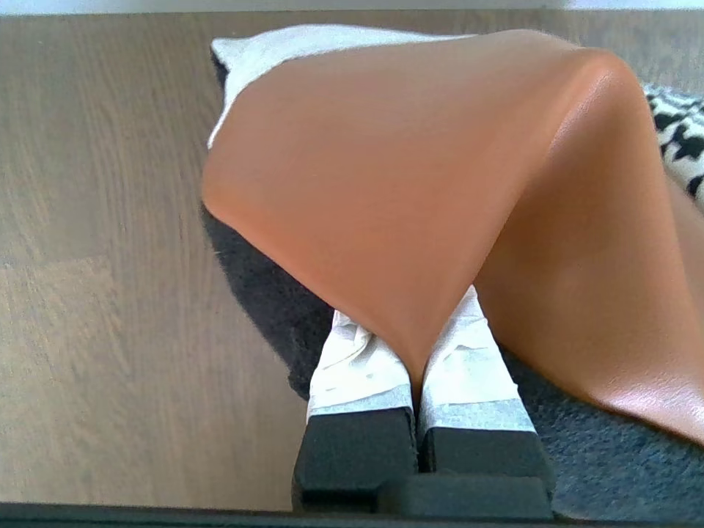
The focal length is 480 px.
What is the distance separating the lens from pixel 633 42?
65.6 centimetres

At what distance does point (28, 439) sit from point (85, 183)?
0.859ft

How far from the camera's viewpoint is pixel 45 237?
0.45 m

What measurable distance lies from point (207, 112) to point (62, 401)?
1.070 ft

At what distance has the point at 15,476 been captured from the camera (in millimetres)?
476

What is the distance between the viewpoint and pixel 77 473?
1.625ft

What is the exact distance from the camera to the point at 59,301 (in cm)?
46.5

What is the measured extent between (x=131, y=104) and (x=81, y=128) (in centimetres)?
5.1

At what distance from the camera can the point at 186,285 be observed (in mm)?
505

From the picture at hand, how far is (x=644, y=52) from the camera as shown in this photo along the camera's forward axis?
2.187 feet

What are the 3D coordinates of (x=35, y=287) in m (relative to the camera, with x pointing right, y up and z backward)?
(-0.302, -0.022, -0.456)

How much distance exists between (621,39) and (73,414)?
812 millimetres

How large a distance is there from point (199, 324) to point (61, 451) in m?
0.19

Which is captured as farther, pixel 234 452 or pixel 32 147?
pixel 234 452

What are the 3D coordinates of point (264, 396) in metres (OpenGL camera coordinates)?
(-0.101, -0.153, -0.552)

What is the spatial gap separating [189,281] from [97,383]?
0.14 meters

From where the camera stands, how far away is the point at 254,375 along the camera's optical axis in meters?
0.55

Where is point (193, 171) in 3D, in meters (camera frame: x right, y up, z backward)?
(-0.162, 0.094, -0.490)

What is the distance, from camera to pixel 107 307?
481mm

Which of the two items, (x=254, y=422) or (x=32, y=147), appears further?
(x=254, y=422)
